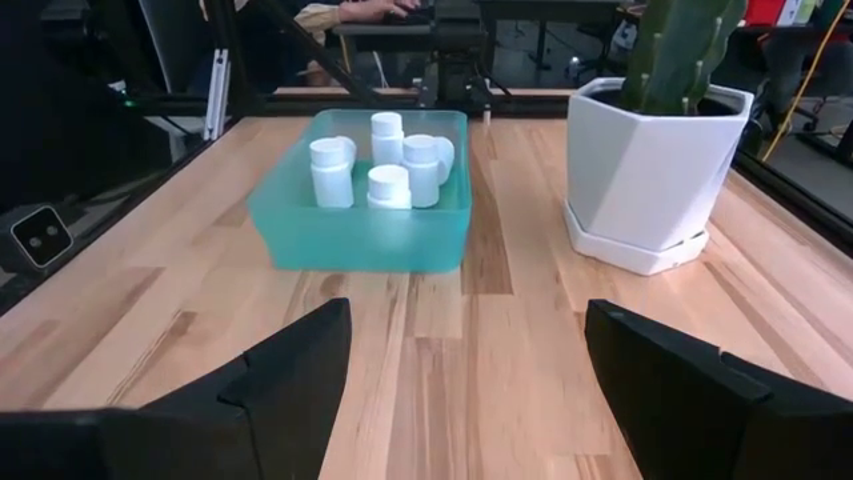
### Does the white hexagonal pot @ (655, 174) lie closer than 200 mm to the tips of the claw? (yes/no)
no

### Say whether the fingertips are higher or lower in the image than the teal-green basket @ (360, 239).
The fingertips are lower in the image.

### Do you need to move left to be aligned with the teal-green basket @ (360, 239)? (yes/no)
yes

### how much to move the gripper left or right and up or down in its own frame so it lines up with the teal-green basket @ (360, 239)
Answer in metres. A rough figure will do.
The sideways and vertical offset from the gripper's axis to the teal-green basket @ (360, 239) is 0.07 m to the left and 0.07 m down.

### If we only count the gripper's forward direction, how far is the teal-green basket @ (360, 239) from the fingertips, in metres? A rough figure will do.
The gripper's remaining advance to be level with the teal-green basket @ (360, 239) is 0.24 m.

